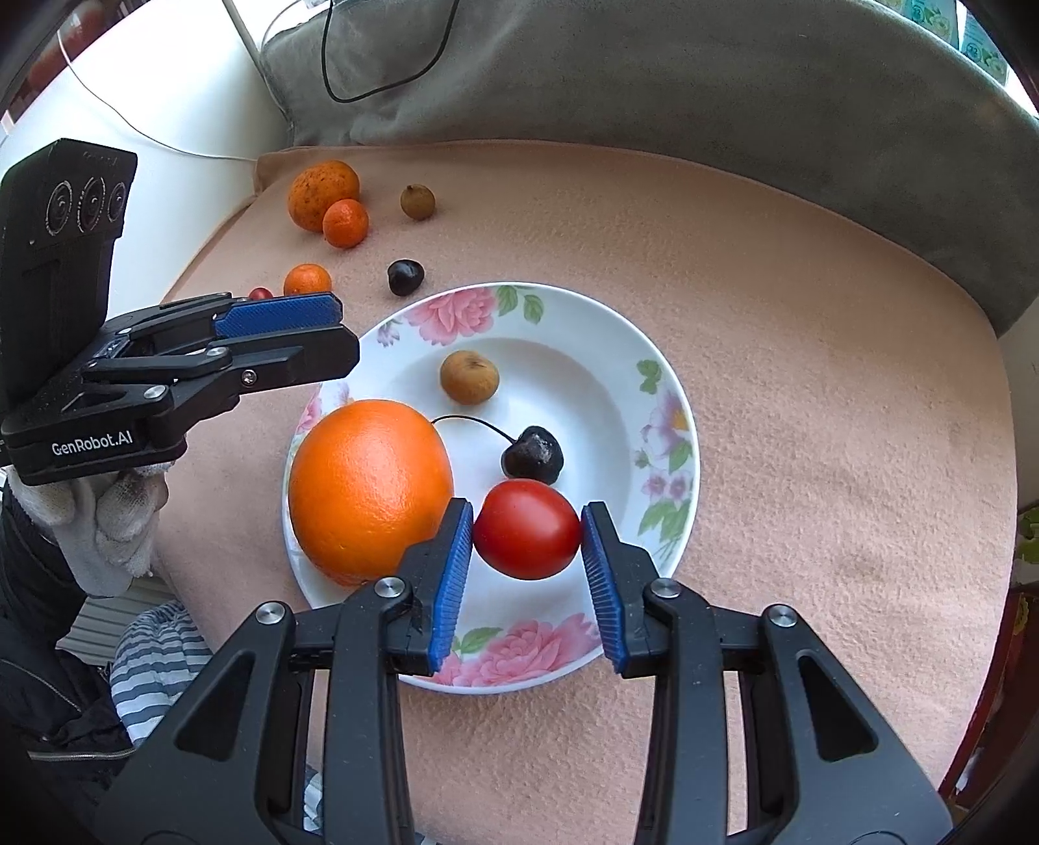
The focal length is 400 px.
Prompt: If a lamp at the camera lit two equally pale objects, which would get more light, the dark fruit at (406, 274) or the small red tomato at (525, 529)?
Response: the small red tomato

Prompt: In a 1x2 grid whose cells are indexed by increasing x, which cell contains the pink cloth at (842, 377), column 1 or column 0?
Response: column 1

